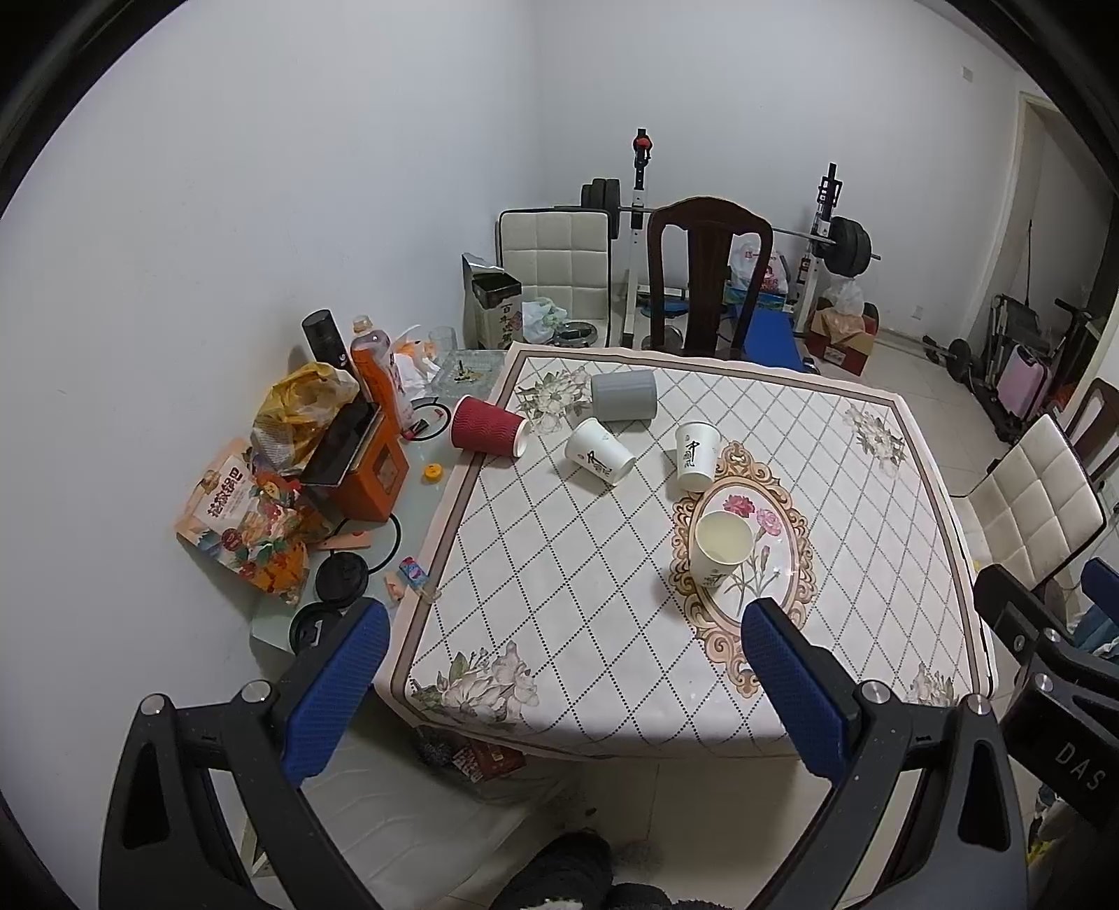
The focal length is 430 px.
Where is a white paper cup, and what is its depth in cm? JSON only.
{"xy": [592, 446], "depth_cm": 61.2}
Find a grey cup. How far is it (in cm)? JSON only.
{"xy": [627, 393], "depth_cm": 67.1}
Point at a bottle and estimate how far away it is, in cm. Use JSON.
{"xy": [371, 352], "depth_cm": 60.4}
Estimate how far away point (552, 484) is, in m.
0.65
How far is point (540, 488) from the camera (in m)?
0.64
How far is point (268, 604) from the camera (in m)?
0.52
